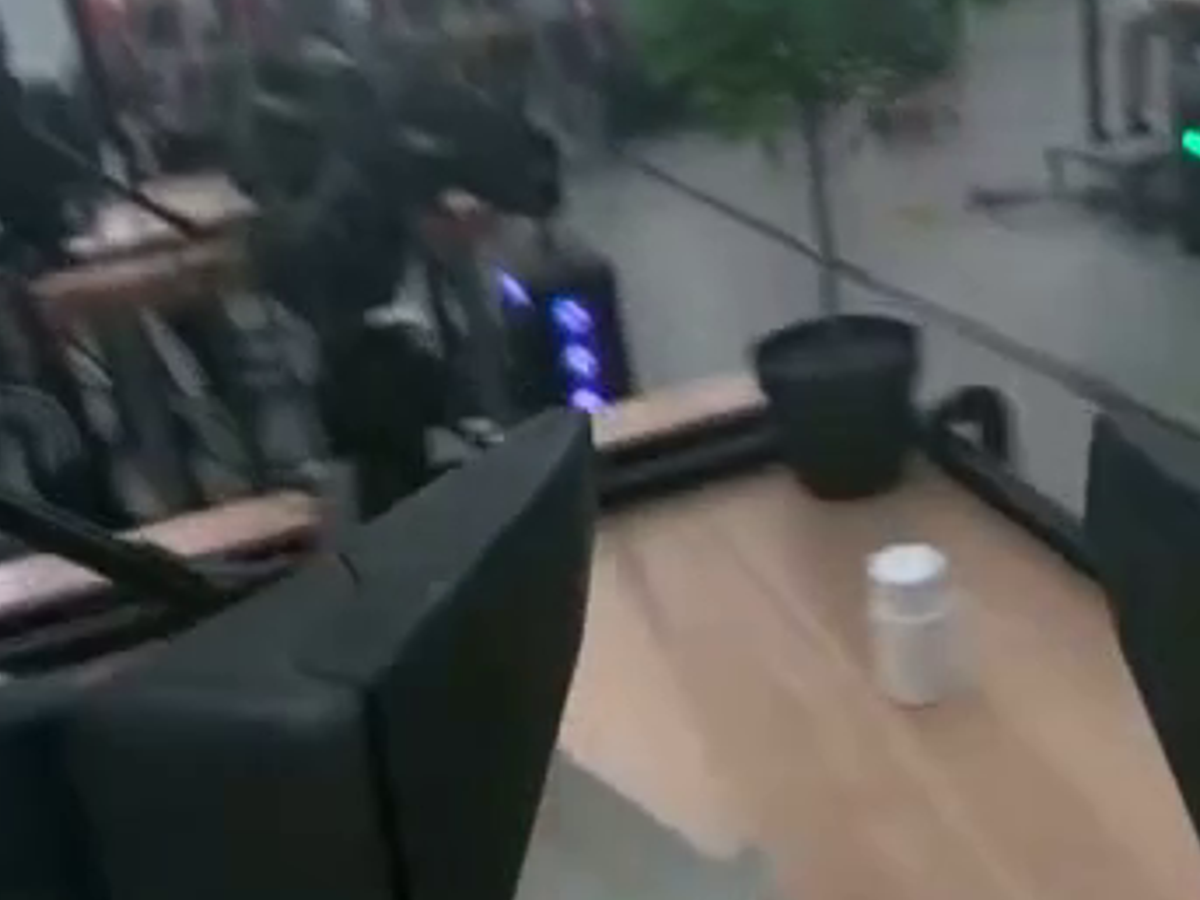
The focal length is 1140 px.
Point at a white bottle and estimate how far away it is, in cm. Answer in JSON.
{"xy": [911, 583], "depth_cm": 54.9}
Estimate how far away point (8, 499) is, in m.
0.69
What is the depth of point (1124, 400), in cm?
285.0
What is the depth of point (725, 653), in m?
0.62
